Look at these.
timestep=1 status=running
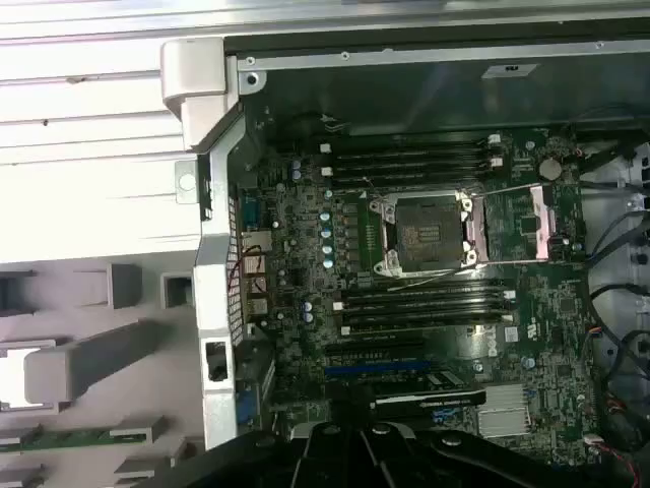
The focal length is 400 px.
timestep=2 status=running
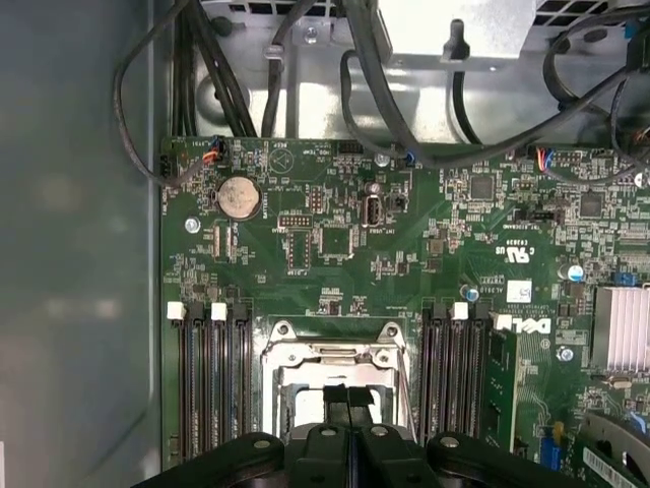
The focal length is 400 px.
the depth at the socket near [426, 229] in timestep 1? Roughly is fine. 14 inches
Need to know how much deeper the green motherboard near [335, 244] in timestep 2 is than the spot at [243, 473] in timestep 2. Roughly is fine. 4 inches
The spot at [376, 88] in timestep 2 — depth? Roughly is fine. 5 inches
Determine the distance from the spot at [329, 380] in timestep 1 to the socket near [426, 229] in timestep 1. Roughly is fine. 6 inches
